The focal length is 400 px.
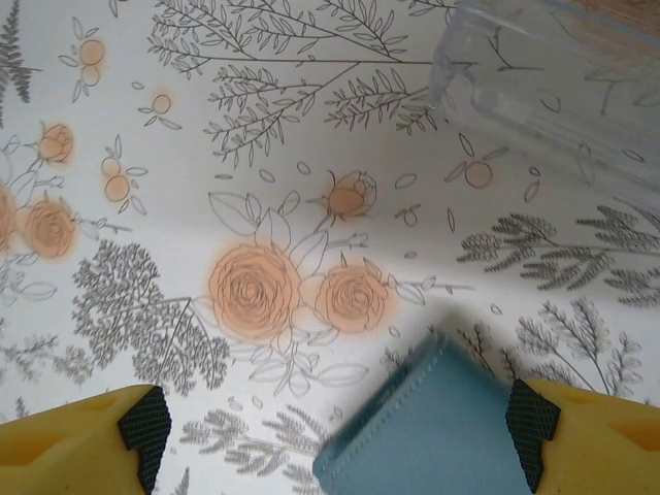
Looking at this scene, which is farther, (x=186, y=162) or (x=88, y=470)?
(x=186, y=162)

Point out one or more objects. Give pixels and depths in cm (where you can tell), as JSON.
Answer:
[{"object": "card holder", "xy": [438, 433], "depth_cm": 13.8}, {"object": "clear plastic tray", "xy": [547, 93]}]

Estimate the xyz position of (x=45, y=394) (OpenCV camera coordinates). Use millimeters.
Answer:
(-140, 72, 194)

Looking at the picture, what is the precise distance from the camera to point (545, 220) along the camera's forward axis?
139mm

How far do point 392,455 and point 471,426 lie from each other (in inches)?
1.16

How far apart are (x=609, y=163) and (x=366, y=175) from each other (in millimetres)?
82

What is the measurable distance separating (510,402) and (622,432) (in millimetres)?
25

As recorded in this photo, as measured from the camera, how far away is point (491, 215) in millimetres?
143

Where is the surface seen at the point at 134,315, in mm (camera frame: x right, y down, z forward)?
(-89, 30, 179)

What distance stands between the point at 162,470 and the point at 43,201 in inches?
5.37

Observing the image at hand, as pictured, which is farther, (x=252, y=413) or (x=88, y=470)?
(x=252, y=413)

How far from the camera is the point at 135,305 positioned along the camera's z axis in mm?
179

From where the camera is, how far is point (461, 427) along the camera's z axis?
0.450 ft

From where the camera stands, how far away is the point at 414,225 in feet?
0.489

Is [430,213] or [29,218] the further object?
[29,218]

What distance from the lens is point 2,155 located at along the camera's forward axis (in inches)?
7.53

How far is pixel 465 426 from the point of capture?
137 millimetres

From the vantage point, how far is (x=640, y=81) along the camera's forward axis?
0.423 ft
